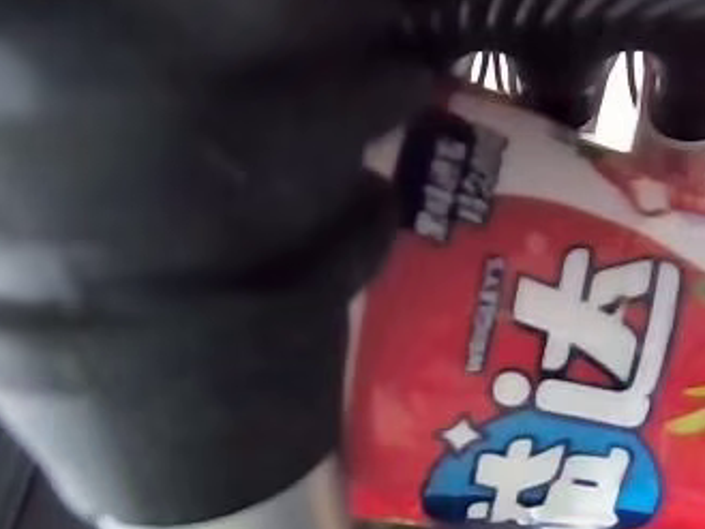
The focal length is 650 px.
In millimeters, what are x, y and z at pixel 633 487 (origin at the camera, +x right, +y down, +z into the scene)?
(37, 30, 80)

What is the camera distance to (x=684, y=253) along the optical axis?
80mm

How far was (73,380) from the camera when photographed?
57 millimetres

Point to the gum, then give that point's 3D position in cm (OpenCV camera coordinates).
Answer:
(699,405), at (4.6, 1.8, 7.9)

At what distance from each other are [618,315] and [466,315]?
20mm

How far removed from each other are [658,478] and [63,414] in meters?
0.070

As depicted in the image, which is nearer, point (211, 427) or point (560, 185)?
point (211, 427)

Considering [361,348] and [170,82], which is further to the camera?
[361,348]

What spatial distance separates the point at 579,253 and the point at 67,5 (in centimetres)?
6.0

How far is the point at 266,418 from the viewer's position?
62 mm

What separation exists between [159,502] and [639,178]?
0.071 meters

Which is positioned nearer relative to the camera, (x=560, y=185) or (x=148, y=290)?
(x=148, y=290)

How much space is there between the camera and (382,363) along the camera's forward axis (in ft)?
0.267

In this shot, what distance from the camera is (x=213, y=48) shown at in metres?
0.047

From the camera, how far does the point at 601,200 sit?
0.272 ft

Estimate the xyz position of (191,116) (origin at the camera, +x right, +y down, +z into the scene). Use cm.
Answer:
(-1.1, -1.0, 4.8)

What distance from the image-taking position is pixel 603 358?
7.9 centimetres

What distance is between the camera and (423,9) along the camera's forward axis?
66mm
